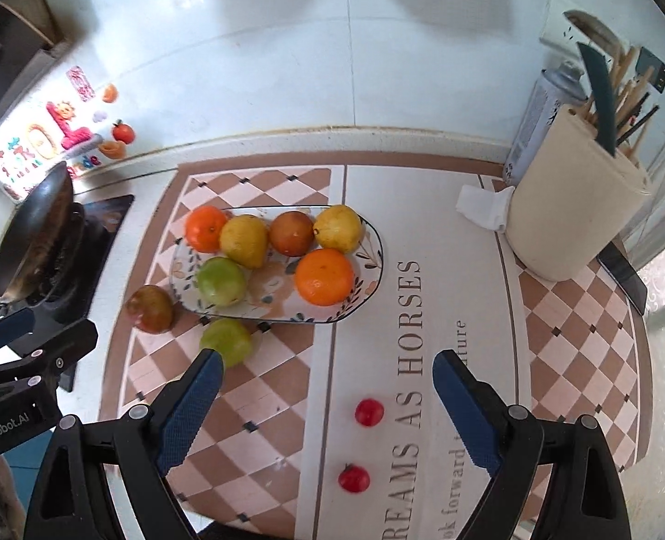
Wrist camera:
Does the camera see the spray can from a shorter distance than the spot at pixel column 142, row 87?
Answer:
yep
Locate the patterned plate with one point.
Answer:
column 371, row 284
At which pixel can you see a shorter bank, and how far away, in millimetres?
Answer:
I don't see any shorter bank in this image.
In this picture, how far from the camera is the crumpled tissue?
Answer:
381 mm
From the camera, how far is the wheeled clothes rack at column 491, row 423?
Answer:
There isn't a wheeled clothes rack in this view.
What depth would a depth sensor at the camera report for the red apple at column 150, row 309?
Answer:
304 mm
